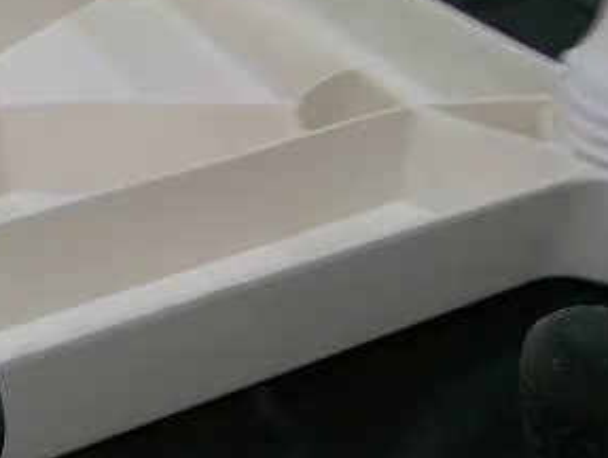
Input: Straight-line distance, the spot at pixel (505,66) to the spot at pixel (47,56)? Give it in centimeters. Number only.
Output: 19.2
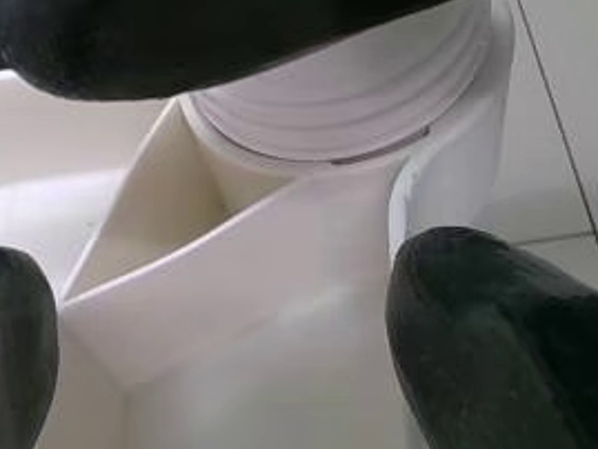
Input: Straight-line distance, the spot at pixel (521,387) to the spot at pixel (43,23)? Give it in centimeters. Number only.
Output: 4.8
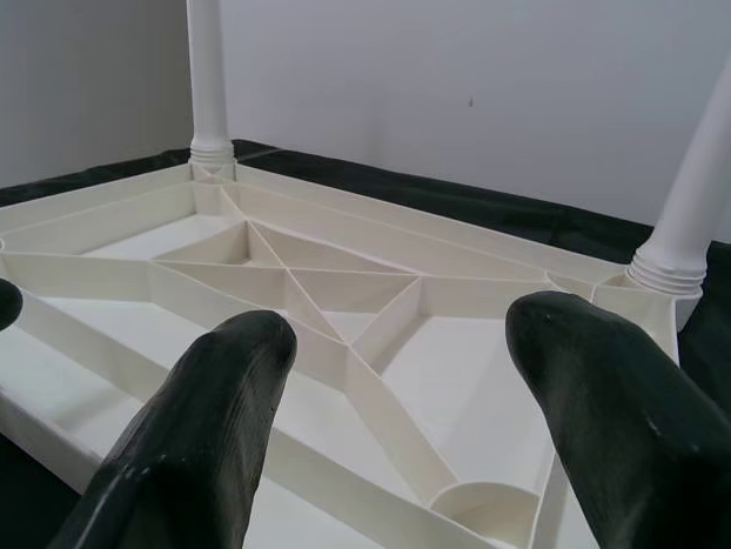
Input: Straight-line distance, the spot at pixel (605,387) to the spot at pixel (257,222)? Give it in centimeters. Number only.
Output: 42.1
